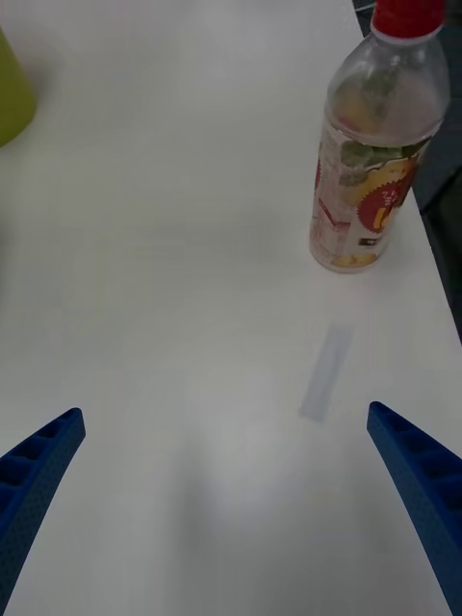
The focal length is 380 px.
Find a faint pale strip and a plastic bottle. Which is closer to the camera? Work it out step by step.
Faint pale strip: at (324, 371), depth ≈ 30.5 cm
Plastic bottle: at (373, 155), depth ≈ 21.7 cm
Depths: 21.7 < 30.5
Answer: plastic bottle
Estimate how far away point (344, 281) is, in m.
0.335
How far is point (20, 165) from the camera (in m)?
0.448
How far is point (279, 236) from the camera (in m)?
0.364
